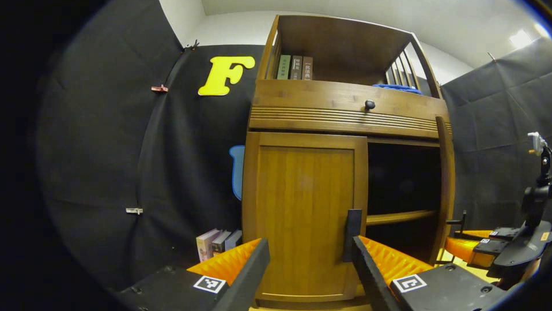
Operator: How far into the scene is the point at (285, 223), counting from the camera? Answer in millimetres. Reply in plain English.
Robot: From the viewpoint of this photo, the point at (285, 223) is 374 millimetres away.
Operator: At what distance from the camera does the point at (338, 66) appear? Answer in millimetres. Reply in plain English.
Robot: The camera is separated from the point at (338, 66) by 825 millimetres.
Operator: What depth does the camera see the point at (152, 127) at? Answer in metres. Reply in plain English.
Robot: The point at (152, 127) is at a depth of 0.782 metres.
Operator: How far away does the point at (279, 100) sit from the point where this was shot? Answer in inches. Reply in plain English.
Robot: Relative to the camera, the point at (279, 100) sits at a depth of 16.6 inches.
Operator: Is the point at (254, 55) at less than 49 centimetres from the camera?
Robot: No
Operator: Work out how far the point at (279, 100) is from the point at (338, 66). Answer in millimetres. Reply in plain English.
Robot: The segment joining the point at (279, 100) and the point at (338, 66) has a length of 636 millimetres.
